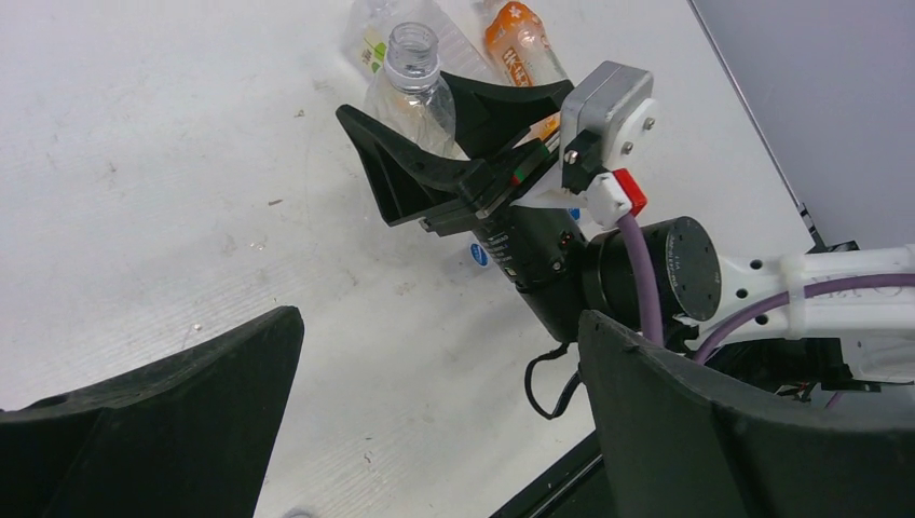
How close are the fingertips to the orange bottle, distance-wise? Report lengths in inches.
around 17.4 inches
